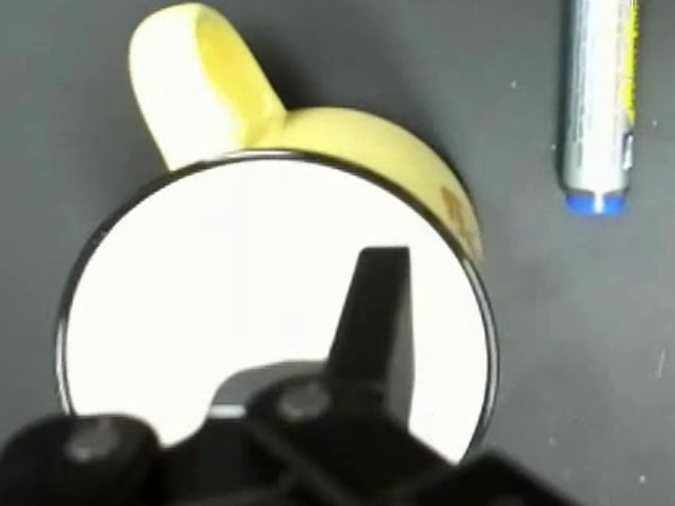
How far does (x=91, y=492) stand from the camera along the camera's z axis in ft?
0.349

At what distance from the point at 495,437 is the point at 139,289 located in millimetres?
138

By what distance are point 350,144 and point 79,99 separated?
9.7cm

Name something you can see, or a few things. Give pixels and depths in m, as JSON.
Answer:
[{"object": "marker", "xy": [606, 2], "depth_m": 0.298}]

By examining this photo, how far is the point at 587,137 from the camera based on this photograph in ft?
1.016

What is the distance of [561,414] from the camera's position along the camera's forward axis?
1.149 feet

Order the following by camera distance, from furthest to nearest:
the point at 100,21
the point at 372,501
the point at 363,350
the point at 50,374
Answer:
1. the point at 50,374
2. the point at 100,21
3. the point at 363,350
4. the point at 372,501

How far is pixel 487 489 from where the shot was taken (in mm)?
96

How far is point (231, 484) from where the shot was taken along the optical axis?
11.6cm

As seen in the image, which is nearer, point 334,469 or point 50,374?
point 334,469

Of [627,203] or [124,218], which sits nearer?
[124,218]

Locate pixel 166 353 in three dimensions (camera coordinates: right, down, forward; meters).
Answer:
(-0.035, 0.021, 0.263)

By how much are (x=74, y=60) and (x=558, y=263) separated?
14.7 cm

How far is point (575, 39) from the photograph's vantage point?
0.306 m

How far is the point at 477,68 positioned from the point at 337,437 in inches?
8.86

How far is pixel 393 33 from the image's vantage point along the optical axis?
12.76 inches

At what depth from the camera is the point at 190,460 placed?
0.119m

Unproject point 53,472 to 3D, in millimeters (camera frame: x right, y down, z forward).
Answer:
(-24, 19, 109)
